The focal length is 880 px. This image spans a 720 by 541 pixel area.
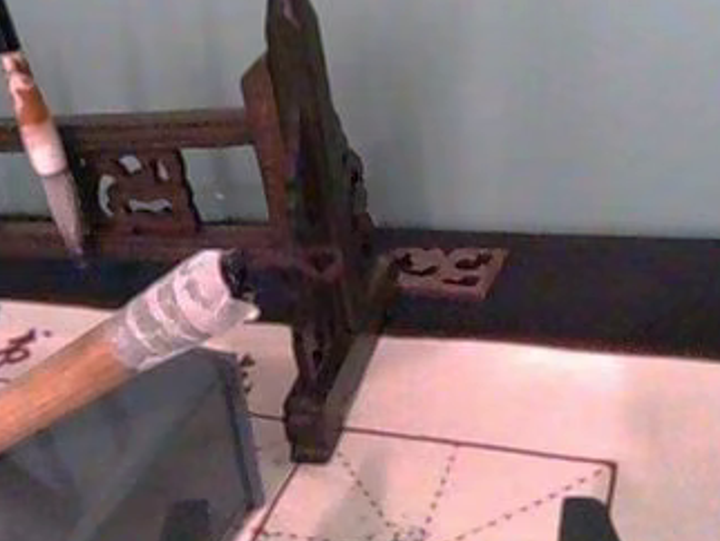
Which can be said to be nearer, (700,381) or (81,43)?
(700,381)

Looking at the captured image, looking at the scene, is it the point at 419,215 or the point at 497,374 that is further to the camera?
the point at 419,215

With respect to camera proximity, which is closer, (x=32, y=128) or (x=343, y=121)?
(x=32, y=128)

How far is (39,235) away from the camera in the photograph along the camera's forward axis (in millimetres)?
339

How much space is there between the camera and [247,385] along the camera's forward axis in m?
0.336

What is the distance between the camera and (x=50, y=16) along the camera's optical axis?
0.436 m

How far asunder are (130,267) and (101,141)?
4.90 inches

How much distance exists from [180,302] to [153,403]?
0.088 metres

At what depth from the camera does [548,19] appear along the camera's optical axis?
13.88 inches

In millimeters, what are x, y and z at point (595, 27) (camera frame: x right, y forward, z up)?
(94, 348, 97)

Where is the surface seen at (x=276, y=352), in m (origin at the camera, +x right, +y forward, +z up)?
(-0.034, 0.354, -0.033)

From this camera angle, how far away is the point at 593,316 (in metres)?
0.340

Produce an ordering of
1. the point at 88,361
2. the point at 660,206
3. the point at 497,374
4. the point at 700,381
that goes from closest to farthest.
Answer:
the point at 88,361, the point at 700,381, the point at 497,374, the point at 660,206

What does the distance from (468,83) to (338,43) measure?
0.198 ft

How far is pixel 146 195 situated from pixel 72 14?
0.161m

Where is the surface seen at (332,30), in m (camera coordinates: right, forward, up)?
(-0.012, 0.386, 0.106)

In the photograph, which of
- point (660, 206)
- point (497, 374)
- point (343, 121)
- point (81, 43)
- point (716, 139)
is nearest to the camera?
point (497, 374)

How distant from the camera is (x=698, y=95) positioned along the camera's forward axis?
0.349 metres

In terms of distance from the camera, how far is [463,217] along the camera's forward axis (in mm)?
417

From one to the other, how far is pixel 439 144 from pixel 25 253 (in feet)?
0.603

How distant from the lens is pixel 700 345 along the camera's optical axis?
31.7 centimetres

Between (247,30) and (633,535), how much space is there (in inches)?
10.77

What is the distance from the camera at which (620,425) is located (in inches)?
11.29
